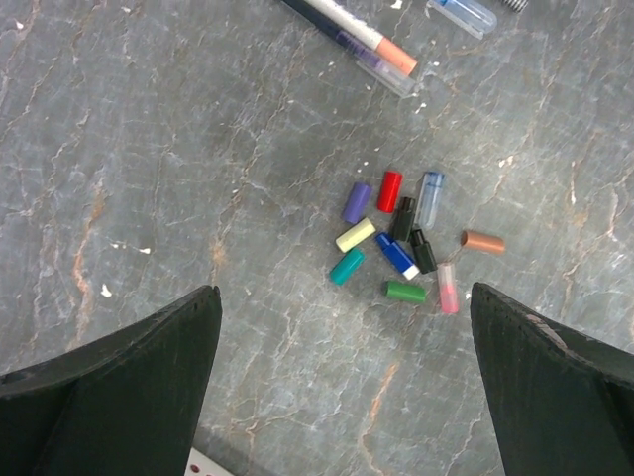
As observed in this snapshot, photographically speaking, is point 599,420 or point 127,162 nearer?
point 599,420

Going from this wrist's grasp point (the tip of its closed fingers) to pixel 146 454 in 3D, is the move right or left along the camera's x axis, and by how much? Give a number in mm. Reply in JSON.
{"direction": "left", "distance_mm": 47}

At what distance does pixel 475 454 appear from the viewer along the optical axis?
1.153ft

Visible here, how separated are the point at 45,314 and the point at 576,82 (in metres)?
0.453

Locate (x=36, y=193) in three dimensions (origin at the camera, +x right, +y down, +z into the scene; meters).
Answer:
(-0.216, -0.034, 0.346)

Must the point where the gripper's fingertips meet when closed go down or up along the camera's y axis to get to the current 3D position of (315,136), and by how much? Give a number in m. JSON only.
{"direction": "up", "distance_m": 0.096}

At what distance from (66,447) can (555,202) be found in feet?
1.118

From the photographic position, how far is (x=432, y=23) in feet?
1.011

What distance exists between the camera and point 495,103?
0.313 m

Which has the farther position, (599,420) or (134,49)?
(134,49)

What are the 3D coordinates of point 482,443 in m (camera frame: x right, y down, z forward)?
(0.140, 0.174, 0.350)

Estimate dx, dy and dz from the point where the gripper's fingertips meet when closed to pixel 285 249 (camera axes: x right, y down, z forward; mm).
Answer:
(-33, -10, 189)

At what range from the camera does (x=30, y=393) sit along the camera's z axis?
0.213 ft

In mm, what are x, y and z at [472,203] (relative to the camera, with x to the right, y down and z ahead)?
(120, -27, 324)

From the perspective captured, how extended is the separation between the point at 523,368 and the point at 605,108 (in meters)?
0.298

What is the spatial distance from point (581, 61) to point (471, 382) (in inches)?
10.37

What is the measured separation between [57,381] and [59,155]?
0.319m

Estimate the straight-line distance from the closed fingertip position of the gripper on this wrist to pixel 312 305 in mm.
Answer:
198

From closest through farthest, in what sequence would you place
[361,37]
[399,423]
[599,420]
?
[599,420]
[361,37]
[399,423]

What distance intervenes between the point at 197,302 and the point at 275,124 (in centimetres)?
22.4

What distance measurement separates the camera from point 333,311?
0.343 m

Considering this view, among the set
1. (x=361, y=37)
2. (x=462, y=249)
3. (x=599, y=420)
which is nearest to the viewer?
(x=599, y=420)

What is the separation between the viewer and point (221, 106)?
12.87 inches

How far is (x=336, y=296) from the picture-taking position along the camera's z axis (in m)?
0.341

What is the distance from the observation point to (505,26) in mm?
305

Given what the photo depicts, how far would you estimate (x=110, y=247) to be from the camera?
1.140 feet

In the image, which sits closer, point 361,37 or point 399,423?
point 361,37
